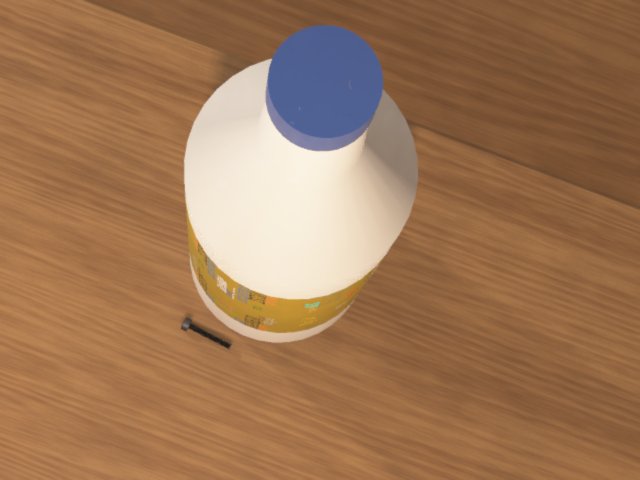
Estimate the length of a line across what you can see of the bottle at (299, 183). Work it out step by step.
Actual size ≈ 7.5 cm
Edge pixels: (185, 190), (417, 177)
Size in pixels = √((417 − 185)² + (190 − 177)²) = 232 px
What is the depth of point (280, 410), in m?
0.732
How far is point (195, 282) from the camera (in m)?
0.729
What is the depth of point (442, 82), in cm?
171.4
